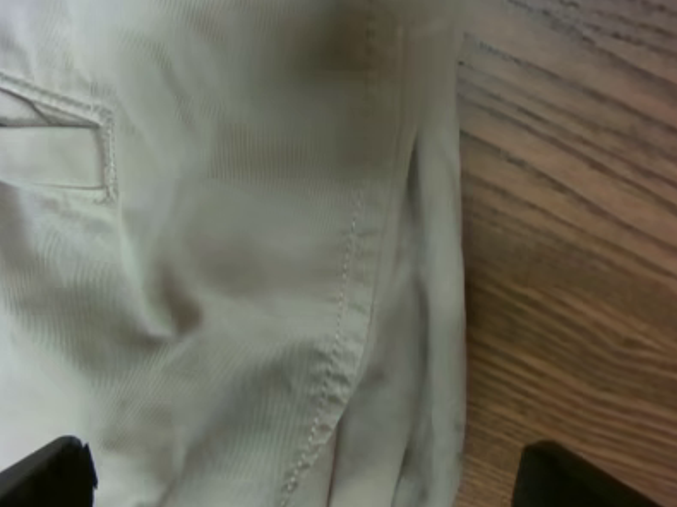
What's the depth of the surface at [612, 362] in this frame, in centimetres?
18 cm
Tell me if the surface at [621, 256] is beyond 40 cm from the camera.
nope
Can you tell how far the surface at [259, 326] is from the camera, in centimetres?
17 cm
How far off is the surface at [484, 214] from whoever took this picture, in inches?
7 in
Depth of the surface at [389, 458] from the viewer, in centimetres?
18 cm
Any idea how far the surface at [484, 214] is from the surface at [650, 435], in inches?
4 in
